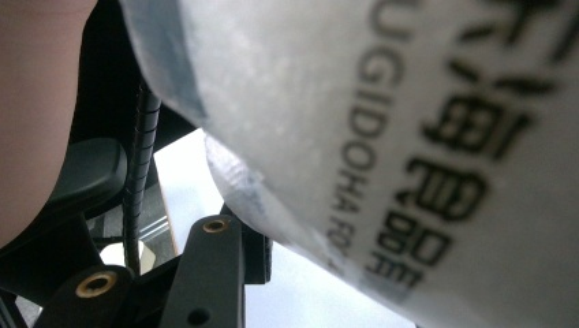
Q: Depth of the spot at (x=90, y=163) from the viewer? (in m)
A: Maybe 0.249m.
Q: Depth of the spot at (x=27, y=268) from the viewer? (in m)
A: Maybe 0.248m.
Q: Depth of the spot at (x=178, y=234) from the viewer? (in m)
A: Maybe 0.296m.
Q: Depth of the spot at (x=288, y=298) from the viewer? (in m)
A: Maybe 0.216m.
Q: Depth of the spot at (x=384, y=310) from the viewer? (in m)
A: Maybe 0.191m.
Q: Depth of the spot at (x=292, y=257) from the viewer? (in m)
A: Maybe 0.238m.
